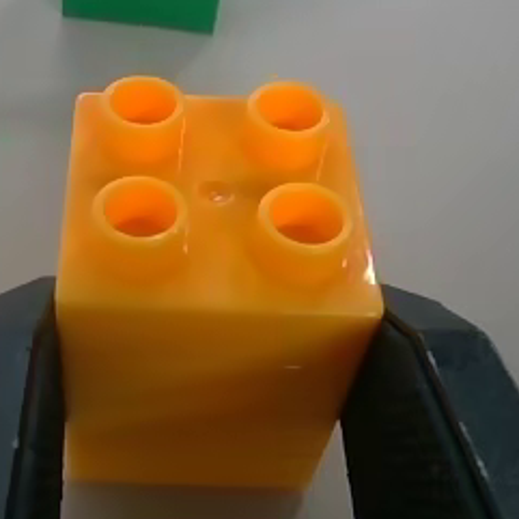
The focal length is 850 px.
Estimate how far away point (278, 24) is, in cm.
17.7
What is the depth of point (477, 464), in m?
0.064
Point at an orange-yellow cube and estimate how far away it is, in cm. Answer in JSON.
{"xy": [209, 283], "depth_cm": 8.5}
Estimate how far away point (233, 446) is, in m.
0.101
